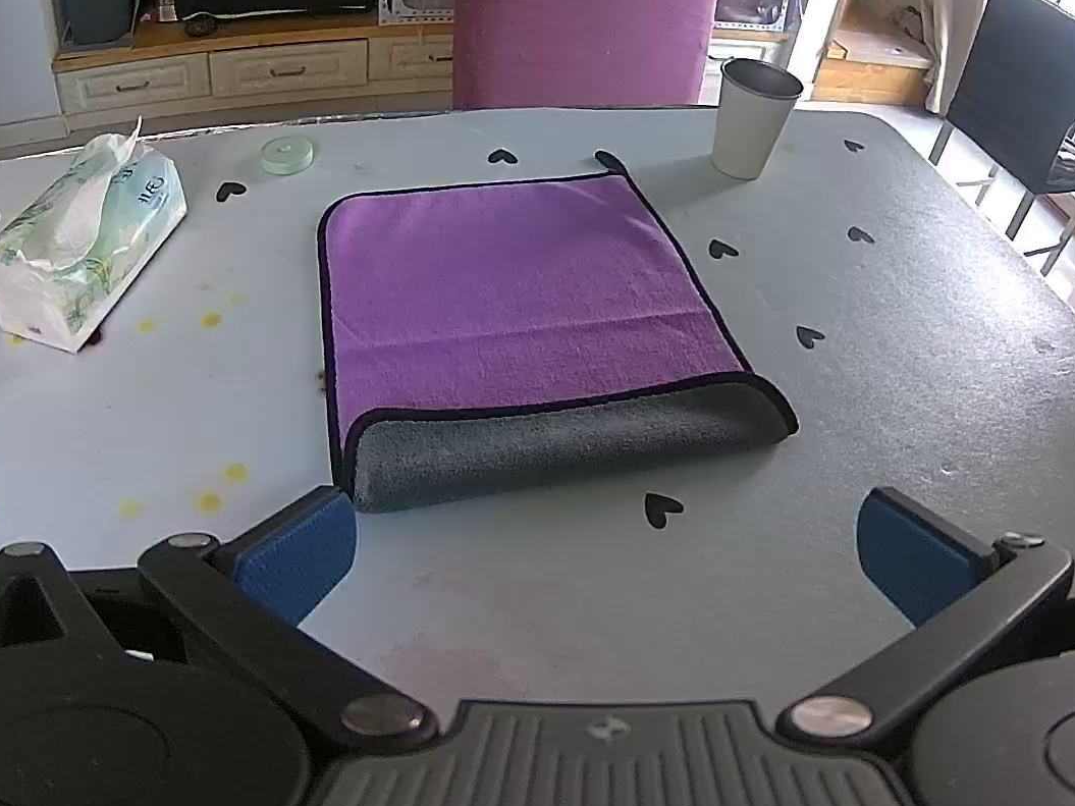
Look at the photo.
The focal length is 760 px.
Would a 0.13 metres slot accommodate the paper cup at (758, 95) widthwise?
Options: No | Yes
Yes
Guess how far the tissue pack is from the lens.
Options: 0.75 metres | 0.42 metres
0.42 metres
Say which is more distant from the camera: the purple towel or the paper cup at (758, 95).
Options: the paper cup | the purple towel
the paper cup
What's the z-distance of the small round lid at (288, 155) from the camera?
Options: 0.25 metres | 0.66 metres | 0.41 metres
0.66 metres
